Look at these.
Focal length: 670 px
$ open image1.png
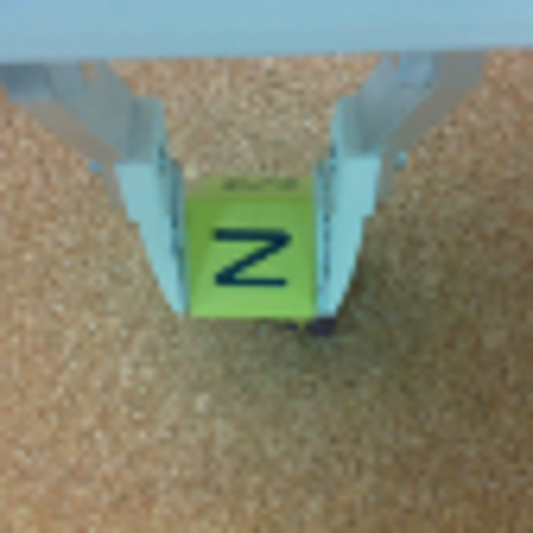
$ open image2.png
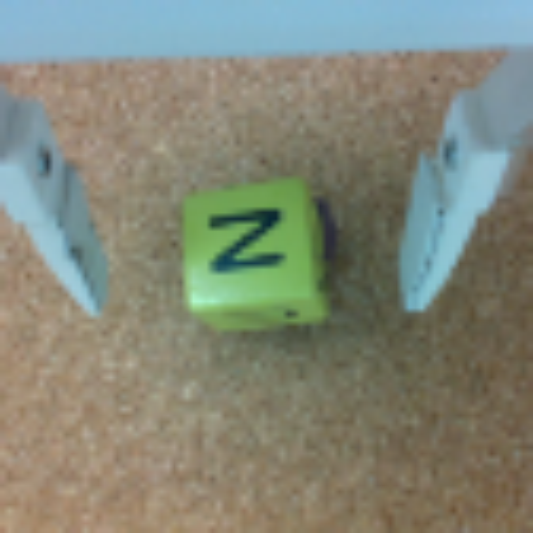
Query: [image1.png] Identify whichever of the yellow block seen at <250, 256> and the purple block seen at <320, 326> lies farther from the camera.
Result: I think the purple block.
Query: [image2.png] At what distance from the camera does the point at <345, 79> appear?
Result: Close to 26.3 centimetres.
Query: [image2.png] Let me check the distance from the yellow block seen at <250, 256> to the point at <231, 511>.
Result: Around 10.0 centimetres, point to point.
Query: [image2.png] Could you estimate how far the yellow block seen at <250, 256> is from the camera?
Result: The depth is 18.2 centimetres.
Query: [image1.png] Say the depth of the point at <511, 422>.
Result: Roughly 23.1 centimetres.
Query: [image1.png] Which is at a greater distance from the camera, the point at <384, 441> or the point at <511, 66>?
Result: The point at <511, 66> is more distant.
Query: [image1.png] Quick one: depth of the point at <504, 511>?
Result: I'd estimate 22.3 centimetres.
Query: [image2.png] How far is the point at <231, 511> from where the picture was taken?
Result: Around 23.1 centimetres.
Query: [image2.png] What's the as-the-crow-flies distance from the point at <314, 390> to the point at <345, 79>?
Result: I'd say 12.2 centimetres.
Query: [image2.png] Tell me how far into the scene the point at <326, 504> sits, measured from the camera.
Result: Estimated at 22.5 centimetres.
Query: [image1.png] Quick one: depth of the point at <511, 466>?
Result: Maybe 22.7 centimetres.
